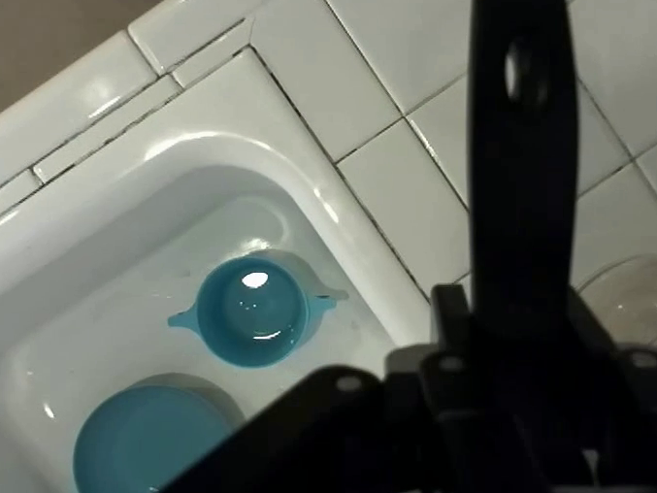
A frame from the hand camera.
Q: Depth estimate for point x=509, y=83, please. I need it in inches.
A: About 5.1 in.
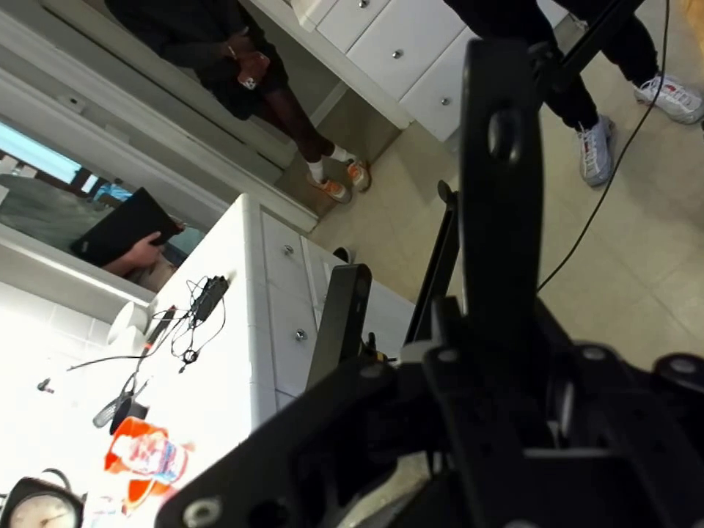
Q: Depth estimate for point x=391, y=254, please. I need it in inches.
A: About 101.4 in.
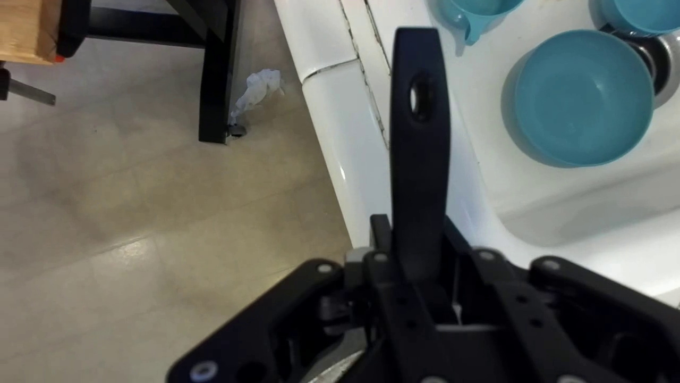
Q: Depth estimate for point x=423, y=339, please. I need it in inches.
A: About 3.3 in.
